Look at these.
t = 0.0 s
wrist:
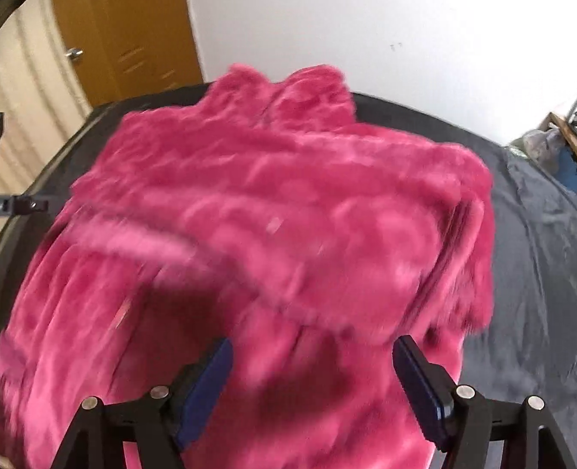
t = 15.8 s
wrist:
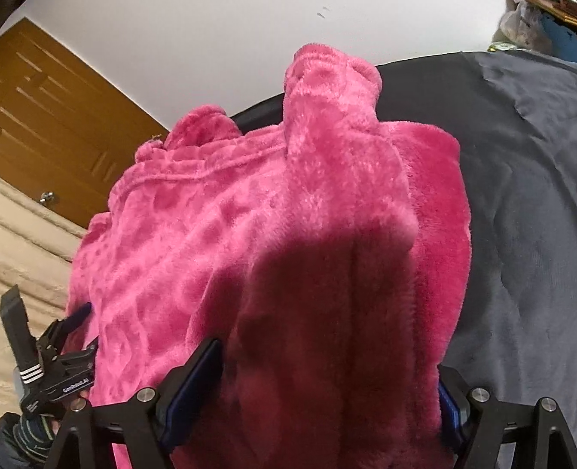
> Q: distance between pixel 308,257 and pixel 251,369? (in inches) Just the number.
1.7
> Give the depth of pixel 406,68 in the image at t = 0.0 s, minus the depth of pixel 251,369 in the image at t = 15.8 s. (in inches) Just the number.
37.7
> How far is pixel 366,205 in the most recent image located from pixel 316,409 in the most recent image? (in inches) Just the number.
2.5
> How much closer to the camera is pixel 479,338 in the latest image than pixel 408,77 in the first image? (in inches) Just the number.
38.1
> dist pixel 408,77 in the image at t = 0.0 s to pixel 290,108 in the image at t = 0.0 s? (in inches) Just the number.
47.2
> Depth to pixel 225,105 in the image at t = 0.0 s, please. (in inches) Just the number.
10.6
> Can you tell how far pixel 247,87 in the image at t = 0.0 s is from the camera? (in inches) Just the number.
10.7
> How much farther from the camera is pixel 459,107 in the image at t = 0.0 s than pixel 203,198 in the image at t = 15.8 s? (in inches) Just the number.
34.5
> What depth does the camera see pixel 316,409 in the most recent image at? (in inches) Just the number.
2.6
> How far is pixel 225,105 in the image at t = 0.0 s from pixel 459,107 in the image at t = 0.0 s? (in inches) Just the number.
52.8
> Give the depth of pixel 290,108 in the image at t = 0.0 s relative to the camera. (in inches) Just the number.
10.6
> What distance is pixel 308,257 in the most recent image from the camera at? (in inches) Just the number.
3.1
